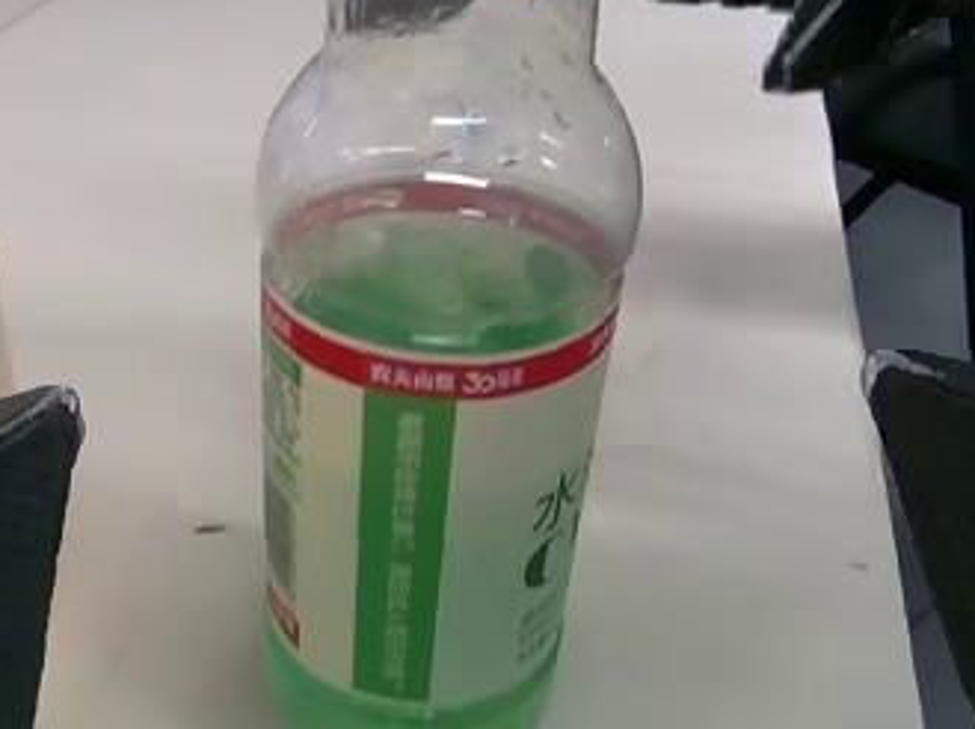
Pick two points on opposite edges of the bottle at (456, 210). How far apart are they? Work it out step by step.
Actual size: about 5.9 cm
Endpoints: (259, 210), (638, 210)
Size in pixels = 638 - 259 = 379 px
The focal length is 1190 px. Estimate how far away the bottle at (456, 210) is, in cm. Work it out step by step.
Depth = focal length * actual size / size in pixels = 1190 * 5.9 / 379 = 18.5 cm
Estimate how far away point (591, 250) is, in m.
0.181
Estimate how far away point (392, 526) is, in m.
0.195
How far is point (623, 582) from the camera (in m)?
0.278
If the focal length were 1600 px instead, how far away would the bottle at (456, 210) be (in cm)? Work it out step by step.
Depth = focal length * actual size / size in pixels = 1600 * 5.9 / 379 = 24.9 cm
